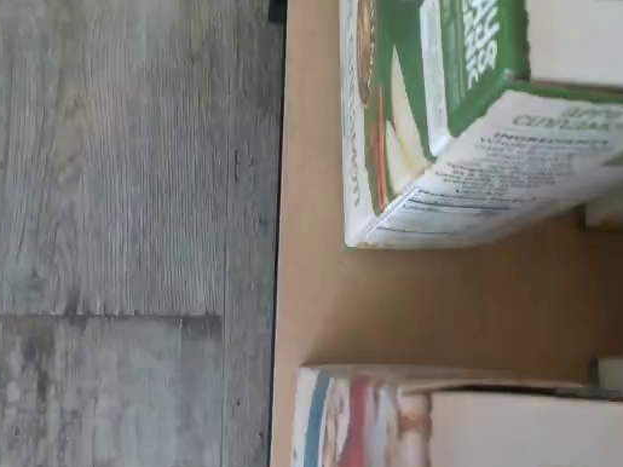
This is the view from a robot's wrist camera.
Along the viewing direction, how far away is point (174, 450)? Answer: 38.3 cm.
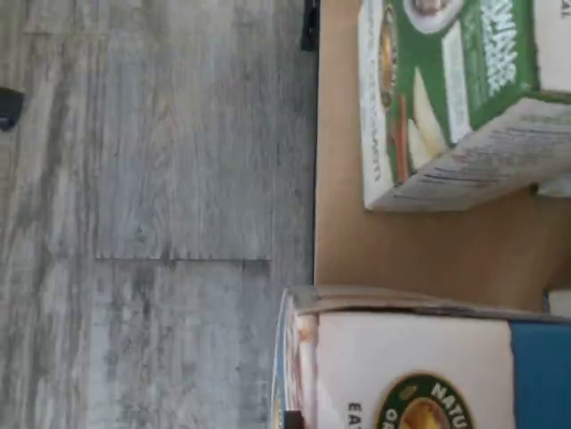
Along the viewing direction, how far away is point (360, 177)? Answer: 34.3 cm.
